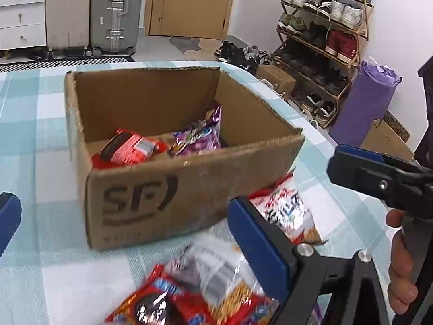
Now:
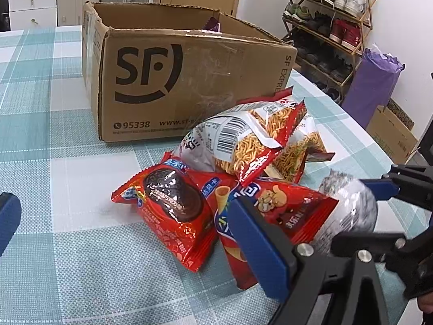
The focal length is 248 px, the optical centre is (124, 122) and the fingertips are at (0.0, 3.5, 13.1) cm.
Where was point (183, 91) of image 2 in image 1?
[178, 205]
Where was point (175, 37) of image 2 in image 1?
[170, 170]
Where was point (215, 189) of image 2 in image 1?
out of view
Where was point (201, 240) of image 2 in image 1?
out of view
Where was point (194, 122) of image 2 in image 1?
[189, 227]
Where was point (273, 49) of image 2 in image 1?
[280, 150]
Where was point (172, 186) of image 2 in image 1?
[161, 310]
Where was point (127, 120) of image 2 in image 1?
[117, 234]
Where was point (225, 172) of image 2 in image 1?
[210, 314]
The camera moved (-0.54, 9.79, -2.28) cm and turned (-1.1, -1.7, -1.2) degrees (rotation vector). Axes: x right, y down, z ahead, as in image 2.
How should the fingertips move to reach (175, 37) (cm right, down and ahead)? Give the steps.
Match in image 1: (170, 170)
Lens distortion: small
With the camera's turn undone = (170, 170) rotated by (1.1, 1.7, 1.2) degrees = (177, 166)
Parallax in y = 166 - 37 = 129 px
Pixels from centre = 166 - 122 = 44 px
Depth = (focal length * move down - pixels from centre * move ahead) / parallax = (248 * 9.79 - 44 * (-2.28)) / 129 = (2427.92 - (-100.32)) / 129 = 2528.24 / 129 = 19.6 cm
Right of the camera: about 4.3 cm
Down from the camera: about -7.1 cm
From the fingertips = (right, down, depth) - fingertips = (4.3, -7.1, 19.6) - (0.0, 3.5, 13.1) = (4.3, -10.6, 6.5) cm
Between the fingers? no
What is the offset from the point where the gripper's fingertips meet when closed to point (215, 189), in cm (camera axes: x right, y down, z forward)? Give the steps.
Match in image 1: out of view, so can't triangulate
Depth: about 14.7 cm
Right of the camera: about 5.9 cm
Down from the camera: about 4.3 cm
From the fingertips = (right, down, depth) - fingertips = (5.9, 4.3, 14.7) - (0.0, 3.5, 13.1) = (5.9, 0.8, 1.6) cm
Between the fingers? no
